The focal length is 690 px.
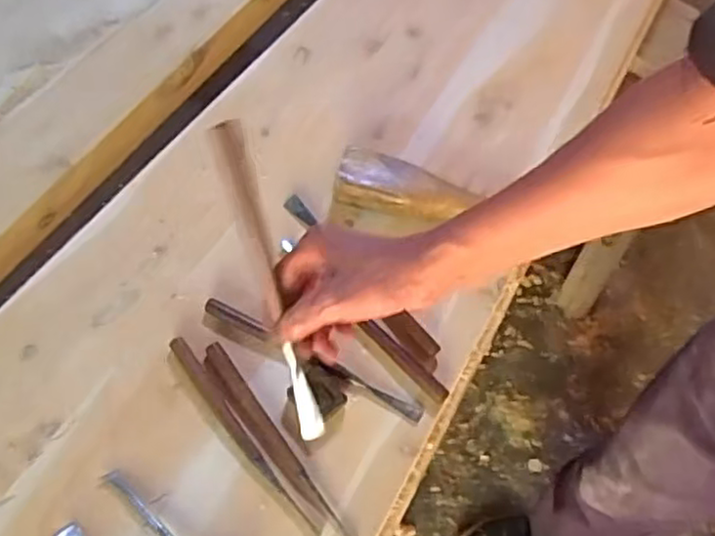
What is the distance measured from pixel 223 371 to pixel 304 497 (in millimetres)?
158

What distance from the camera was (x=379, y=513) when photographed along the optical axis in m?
0.69

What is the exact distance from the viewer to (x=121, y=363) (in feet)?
2.38

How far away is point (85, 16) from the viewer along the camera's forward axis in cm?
97.9

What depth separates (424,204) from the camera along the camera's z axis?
0.83 metres

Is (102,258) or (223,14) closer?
(102,258)

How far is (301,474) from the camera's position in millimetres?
680

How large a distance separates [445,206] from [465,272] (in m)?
0.35

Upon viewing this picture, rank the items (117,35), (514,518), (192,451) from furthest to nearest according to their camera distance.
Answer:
(514,518) > (117,35) > (192,451)

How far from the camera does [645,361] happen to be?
1444 millimetres

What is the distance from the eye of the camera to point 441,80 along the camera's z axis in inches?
39.38

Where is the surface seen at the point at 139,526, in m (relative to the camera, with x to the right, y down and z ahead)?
(-0.213, 0.252, 0.645)

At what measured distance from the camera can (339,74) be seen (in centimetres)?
97.3

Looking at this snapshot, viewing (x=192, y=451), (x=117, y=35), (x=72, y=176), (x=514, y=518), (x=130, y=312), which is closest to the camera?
(x=192, y=451)

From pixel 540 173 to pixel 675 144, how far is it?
79 mm

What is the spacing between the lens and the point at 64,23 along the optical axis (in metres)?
0.96

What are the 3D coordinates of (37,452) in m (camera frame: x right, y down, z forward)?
(-0.328, 0.190, 0.672)

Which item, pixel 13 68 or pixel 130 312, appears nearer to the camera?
pixel 130 312

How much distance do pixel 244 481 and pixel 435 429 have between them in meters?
0.21

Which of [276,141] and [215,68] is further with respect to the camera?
[215,68]

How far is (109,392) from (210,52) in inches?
21.12

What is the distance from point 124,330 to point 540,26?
0.78 metres

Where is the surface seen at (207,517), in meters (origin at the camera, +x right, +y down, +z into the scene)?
(-0.147, 0.245, 0.656)
